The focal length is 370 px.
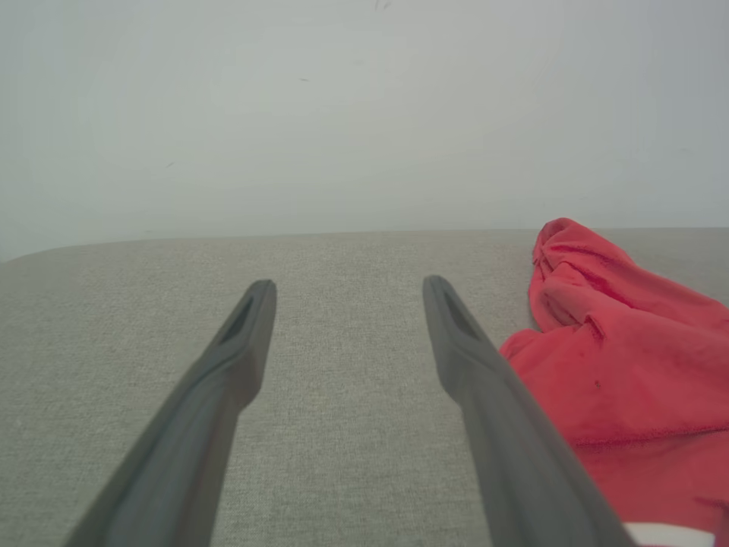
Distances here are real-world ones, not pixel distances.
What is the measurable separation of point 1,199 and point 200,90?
0.37m

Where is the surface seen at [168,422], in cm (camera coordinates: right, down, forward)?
(-3.3, 2.5, 6.3)

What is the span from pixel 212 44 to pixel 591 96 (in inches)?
21.74

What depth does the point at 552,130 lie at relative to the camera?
57.1 cm

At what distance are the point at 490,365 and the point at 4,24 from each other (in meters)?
0.69

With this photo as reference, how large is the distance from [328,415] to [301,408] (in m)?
0.02

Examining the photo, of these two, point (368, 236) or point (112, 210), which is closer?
point (368, 236)

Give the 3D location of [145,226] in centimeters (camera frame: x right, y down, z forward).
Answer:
(-35.4, -7.7, 59.7)

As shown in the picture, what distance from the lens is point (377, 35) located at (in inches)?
19.01

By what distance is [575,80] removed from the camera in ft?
1.75

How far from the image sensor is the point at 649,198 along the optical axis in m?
0.65

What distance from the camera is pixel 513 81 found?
0.53 metres

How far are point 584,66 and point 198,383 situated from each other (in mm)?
663

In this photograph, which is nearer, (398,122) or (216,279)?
(216,279)

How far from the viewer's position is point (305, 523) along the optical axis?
7.24 inches

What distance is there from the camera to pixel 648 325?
0.21 metres

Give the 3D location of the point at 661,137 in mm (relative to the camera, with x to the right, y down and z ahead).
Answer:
(497, -228, 594)

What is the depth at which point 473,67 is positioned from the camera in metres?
0.51

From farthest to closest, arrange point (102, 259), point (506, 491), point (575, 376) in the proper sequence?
1. point (102, 259)
2. point (575, 376)
3. point (506, 491)

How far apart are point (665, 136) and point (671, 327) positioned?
562 millimetres

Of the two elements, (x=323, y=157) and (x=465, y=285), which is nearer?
(x=465, y=285)

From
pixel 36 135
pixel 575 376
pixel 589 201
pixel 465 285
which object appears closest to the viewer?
pixel 575 376

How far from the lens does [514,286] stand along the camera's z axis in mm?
349
